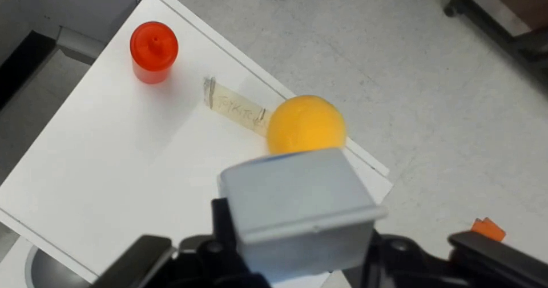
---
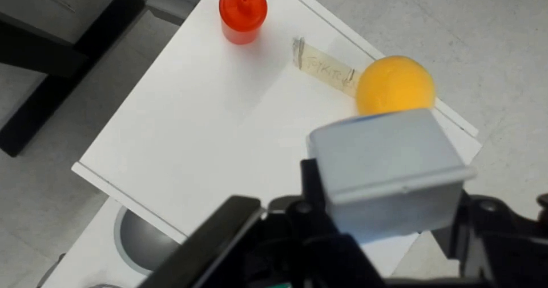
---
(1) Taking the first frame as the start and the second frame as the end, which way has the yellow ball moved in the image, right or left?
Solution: right
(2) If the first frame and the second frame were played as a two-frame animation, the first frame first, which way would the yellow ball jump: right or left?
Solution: right
